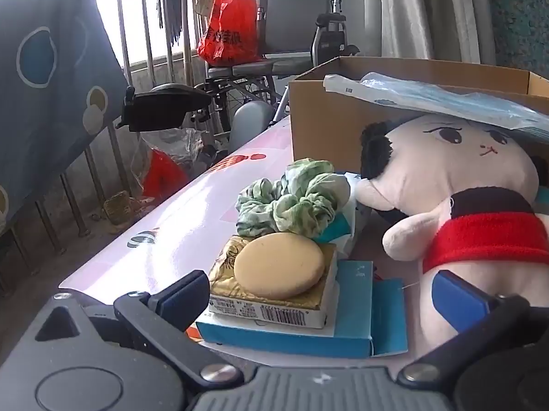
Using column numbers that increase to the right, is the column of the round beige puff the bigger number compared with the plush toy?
no

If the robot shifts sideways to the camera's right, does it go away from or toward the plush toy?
toward

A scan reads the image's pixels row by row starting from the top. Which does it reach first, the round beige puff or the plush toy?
the plush toy

